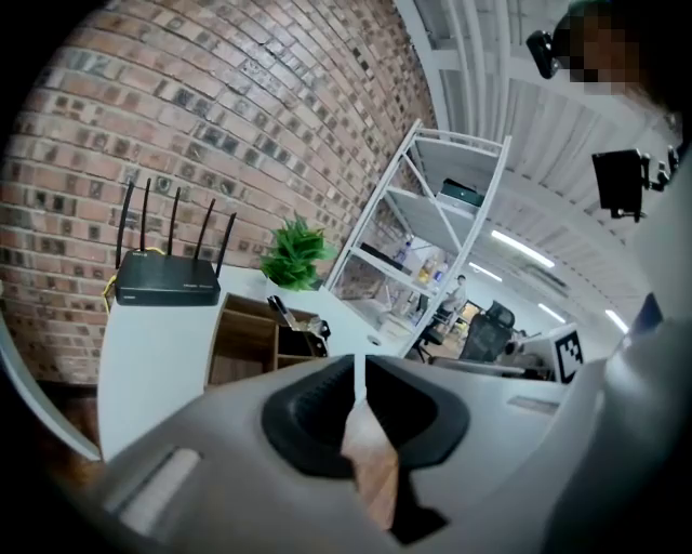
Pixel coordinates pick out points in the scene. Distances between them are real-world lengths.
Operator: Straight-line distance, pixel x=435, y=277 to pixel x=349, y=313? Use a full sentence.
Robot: The real-world distance between pixel x=435, y=277 and pixel x=349, y=313 is approximately 762 millimetres.
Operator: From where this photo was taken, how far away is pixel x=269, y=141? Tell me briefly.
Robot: Along the camera's viewing axis, pixel x=269, y=141 is 422 millimetres out.
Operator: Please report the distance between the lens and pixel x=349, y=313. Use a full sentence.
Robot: The estimated depth of pixel x=349, y=313 from the camera is 729 millimetres.
